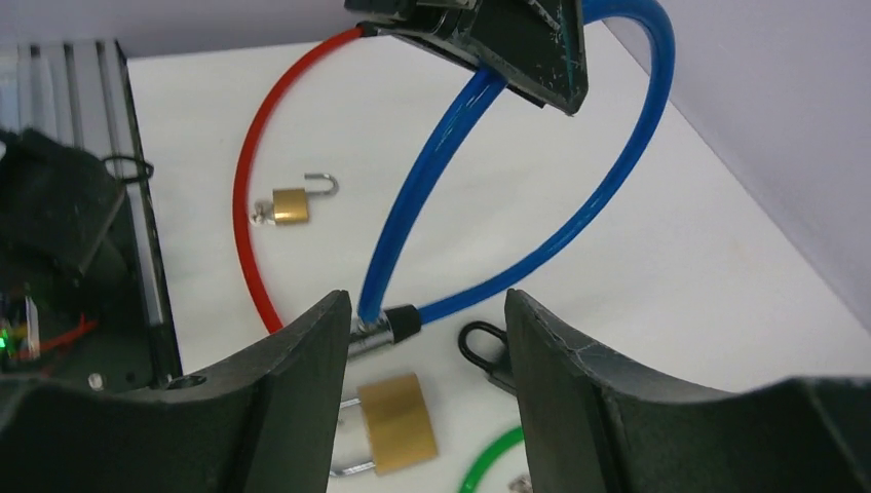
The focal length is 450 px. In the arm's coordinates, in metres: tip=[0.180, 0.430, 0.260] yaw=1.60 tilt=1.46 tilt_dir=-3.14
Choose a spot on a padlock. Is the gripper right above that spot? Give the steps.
Padlock: pixel (391, 403)
Spot straight below the gripper: (376, 429)
Gap right in the picture ≈ 0.011 m
Gap up in the picture ≈ 0.020 m
Picture right, in the arm's axes = (cos(yaw), sin(yaw)) = (cos(1.60), sin(1.60)) = (-0.029, 1.000)
Picture up, in the arm's axes = (-sin(yaw), cos(yaw)) = (-1.000, -0.029)
Move = gap right × picture right + gap up × picture up = 0.011 × (-0.029, 1.000) + 0.020 × (-1.000, -0.029) = (-0.020, 0.010) m
New position = tip + move = (0.180, 0.430) + (-0.020, 0.010) = (0.160, 0.440) m
Distance to move = √((-0.020)² + 0.010²) = 0.022 m
Lined up (within 0.02 m)? 0.022 ≥ 0.02, so no
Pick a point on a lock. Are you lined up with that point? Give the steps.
Lock: pixel (286, 211)
Spot straight below the gripper: (376, 429)
Gap right in the picture ≈ -0.099 m
Gap up in the picture ≈ 0.195 m
Picture right, in the arm's axes = (cos(yaw), sin(yaw)) = (cos(1.60), sin(1.60)) = (-0.029, 1.000)
Picture up, in the arm's axes = (-sin(yaw), cos(yaw)) = (-1.000, -0.029)
Move = gap right × picture right + gap up × picture up = -0.099 × (-0.029, 1.000) + 0.195 × (-1.000, -0.029) = (-0.192, -0.105) m
New position = tip + move = (0.180, 0.430) + (-0.192, -0.105) = (-0.012, 0.325) m
Distance to move = √((-0.192)² + (-0.105)²) = 0.219 m
Lined up (within 0.02 m)? 0.219 ≥ 0.02, so no
